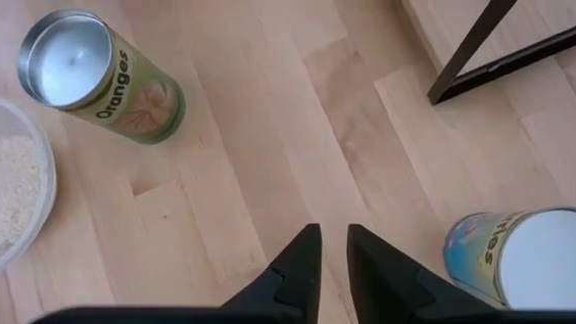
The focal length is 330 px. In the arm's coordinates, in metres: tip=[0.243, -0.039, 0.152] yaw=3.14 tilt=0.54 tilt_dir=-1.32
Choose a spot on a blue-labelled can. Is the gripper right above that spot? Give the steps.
Blue-labelled can: at (545, 268)
Going straight down, the gripper lands at: (349, 239)
Error right in the image ≈ 0.098 m
Error up in the image ≈ -0.014 m
Image right, in the arm's axes = (cos(yaw), sin(yaw)) = (cos(3.14), sin(3.14)) = (-1.000, 0.002)
Image up, in the arm's axes = (-sin(yaw), cos(yaw)) = (-0.002, -1.000)
Move = error right × image right + error up × image up = 0.098 × (-1.000, 0.002) + (-0.014) × (-0.002, -1.000) = (-0.098, 0.014) m
New position = tip + move = (0.243, -0.039) + (-0.098, 0.014) = (0.145, -0.025) m
Length of the move = √((-0.098)² + 0.014²) = 0.099 m
Lined up (within 0.02 m)? 0.099 ≥ 0.02, so no
